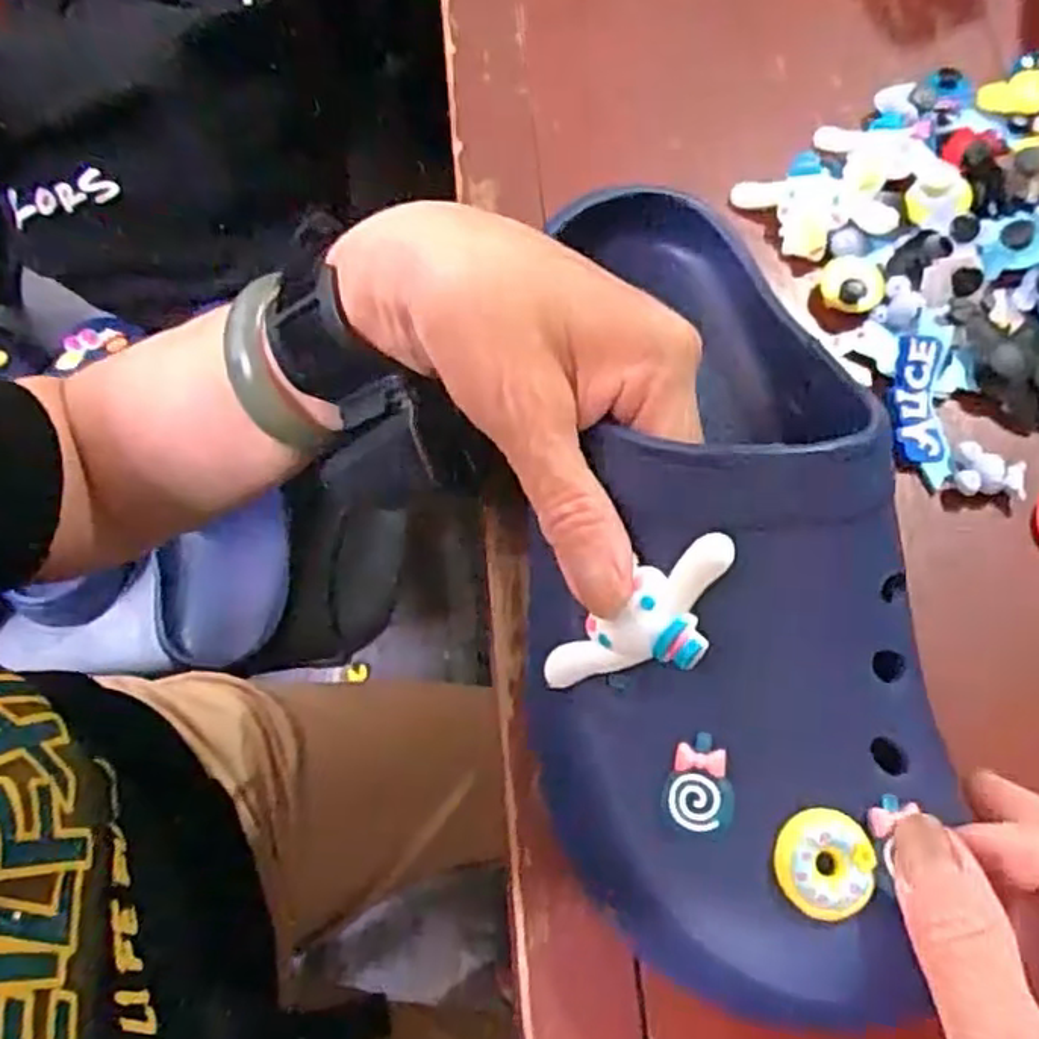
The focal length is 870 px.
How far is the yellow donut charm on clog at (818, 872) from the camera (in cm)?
21.2
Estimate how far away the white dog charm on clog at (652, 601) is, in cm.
22.7
